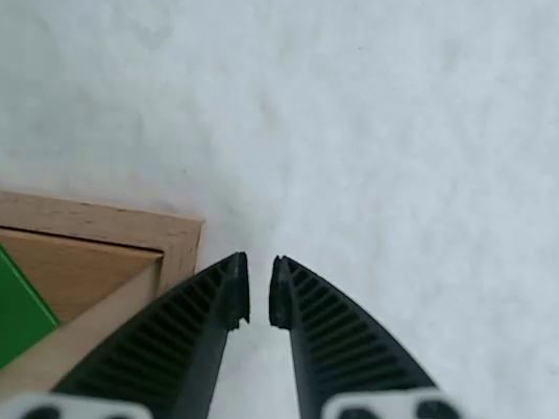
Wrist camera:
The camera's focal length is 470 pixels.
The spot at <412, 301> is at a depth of 0.148m.
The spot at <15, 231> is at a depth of 0.134m.
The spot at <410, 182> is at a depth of 0.144m.
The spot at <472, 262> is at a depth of 0.147m.
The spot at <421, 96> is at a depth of 0.142m.
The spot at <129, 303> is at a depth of 0.138m.
